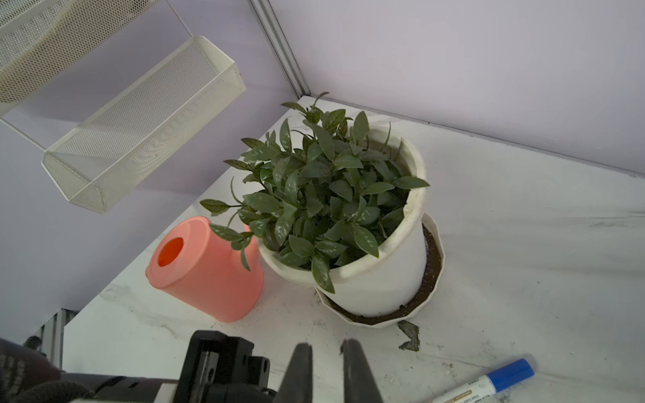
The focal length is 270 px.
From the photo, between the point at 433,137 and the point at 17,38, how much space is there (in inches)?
21.76

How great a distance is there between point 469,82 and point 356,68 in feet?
0.744

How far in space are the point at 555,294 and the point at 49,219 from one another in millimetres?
784

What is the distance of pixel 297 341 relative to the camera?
0.334 meters

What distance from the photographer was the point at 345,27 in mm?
478

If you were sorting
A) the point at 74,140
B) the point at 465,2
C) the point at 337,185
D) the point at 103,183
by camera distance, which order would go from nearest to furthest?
the point at 337,185 < the point at 465,2 < the point at 103,183 < the point at 74,140

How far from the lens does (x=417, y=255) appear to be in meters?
0.269

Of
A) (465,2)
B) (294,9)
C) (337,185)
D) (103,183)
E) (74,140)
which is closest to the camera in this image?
(337,185)

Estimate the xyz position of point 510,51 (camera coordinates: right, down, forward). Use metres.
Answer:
(0.218, -0.163, 0.314)

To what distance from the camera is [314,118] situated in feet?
0.759

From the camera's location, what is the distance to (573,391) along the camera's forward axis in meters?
0.216

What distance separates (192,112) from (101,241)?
14.13 inches

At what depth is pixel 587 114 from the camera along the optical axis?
11.72 inches

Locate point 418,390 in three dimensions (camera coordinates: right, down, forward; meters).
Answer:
(0.091, 0.168, 0.257)

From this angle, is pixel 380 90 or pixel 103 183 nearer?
pixel 103 183

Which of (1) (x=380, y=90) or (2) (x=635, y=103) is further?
(1) (x=380, y=90)

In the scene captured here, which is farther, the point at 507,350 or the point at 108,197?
the point at 108,197

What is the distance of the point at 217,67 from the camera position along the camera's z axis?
1.759ft

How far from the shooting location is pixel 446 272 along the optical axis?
0.308m

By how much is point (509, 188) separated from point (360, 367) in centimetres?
34.2

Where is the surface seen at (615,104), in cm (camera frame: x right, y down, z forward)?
(29.9, -9.2, 27.4)

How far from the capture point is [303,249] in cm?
19.4

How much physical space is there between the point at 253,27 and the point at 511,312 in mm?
678
